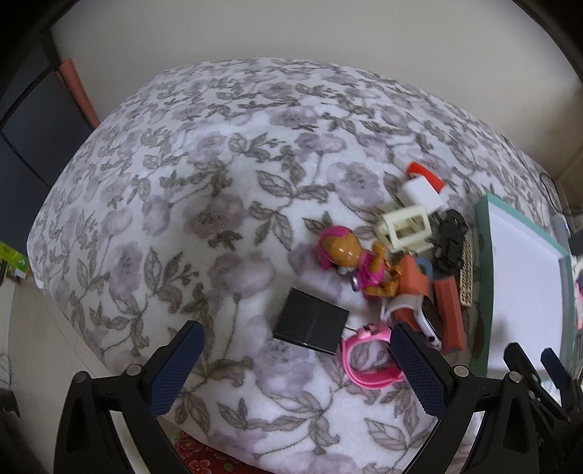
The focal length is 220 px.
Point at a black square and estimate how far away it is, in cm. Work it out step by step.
Position in the image: (310, 323)
Edge pixels: (281, 311), (341, 336)
Size in the image = sqrt((341 - 281)^2 + (336 - 311)^2) = 65 px
True size ≈ 4.9 cm
Distance from the camera = focal length * true size / size in the image = 220 * 4.9 / 65 = 16.6 cm
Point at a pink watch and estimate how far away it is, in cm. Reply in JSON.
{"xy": [379, 379], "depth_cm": 15.9}
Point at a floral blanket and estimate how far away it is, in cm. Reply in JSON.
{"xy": [195, 204], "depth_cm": 23.5}
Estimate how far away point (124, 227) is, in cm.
22.9
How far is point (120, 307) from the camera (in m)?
0.19
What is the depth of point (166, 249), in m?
0.22
